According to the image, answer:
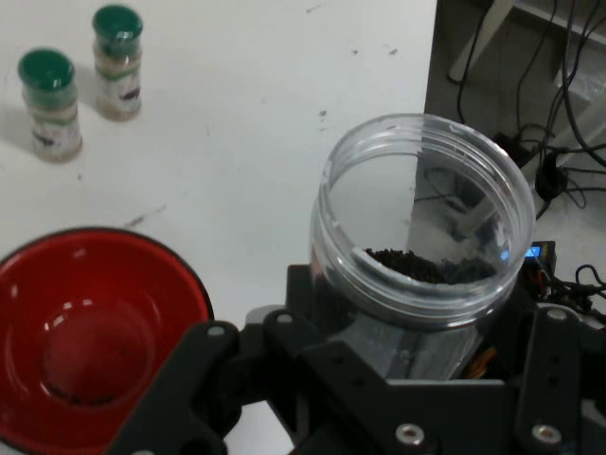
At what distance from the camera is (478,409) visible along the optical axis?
0.110 meters

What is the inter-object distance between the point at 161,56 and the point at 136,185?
146 millimetres

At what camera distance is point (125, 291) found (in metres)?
0.433

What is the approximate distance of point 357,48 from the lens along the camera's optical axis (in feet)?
2.069

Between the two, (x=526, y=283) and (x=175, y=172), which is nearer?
(x=175, y=172)

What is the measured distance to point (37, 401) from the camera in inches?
15.42

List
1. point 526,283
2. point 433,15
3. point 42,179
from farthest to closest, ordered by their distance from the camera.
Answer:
point 526,283 → point 433,15 → point 42,179

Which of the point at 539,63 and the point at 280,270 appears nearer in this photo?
the point at 280,270

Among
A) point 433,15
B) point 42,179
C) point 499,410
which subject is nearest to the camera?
point 499,410

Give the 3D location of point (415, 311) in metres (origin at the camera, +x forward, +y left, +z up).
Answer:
(0.153, -0.030, -0.023)

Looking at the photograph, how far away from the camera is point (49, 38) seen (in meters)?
0.534

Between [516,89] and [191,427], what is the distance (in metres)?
1.506

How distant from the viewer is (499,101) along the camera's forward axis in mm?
1417

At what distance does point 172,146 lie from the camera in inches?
20.33

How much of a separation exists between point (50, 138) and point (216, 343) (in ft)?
1.224

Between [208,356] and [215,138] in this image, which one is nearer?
[208,356]

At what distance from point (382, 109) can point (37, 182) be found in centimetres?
33.7

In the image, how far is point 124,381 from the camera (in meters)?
0.416

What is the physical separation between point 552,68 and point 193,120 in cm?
127.0

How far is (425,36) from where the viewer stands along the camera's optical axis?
668 millimetres

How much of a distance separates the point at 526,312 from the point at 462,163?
0.057m

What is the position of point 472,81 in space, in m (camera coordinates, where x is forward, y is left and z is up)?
(1.420, -0.417, 0.357)

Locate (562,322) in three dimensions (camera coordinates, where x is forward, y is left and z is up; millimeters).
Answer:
(137, -62, -23)
